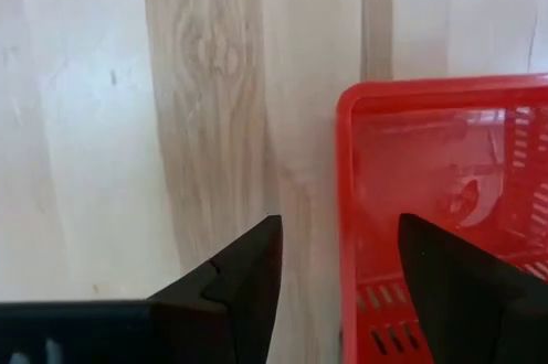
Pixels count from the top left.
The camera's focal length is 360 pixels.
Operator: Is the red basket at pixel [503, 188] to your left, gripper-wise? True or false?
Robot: False
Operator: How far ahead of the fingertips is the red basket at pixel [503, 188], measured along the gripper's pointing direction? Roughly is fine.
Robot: Around 8 centimeters
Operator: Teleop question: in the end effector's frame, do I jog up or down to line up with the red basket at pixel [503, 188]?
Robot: Down
